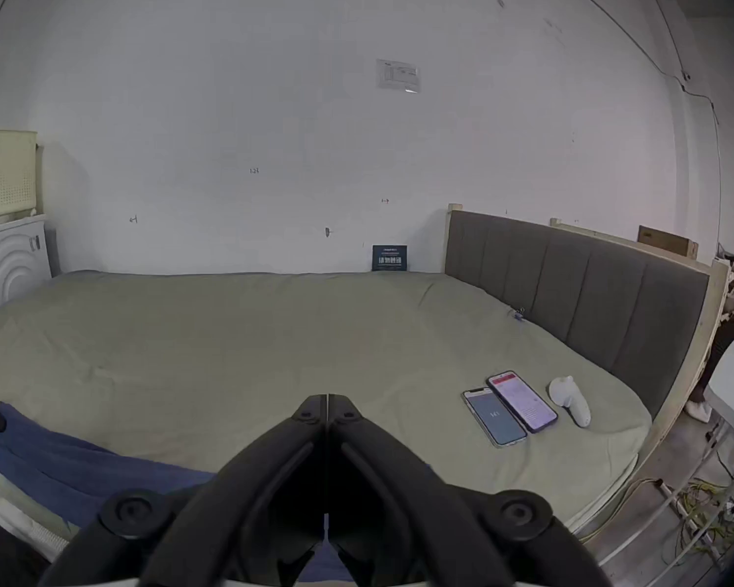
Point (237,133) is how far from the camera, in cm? 100.1 centimetres
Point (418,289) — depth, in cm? 104.5 centimetres
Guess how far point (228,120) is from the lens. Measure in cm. 96.8 centimetres
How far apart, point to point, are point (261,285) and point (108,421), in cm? 76.4 centimetres
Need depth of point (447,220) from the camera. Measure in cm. 131.5 centimetres
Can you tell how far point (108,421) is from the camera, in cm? 29.5 centimetres
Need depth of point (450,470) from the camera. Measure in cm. 34.7 centimetres
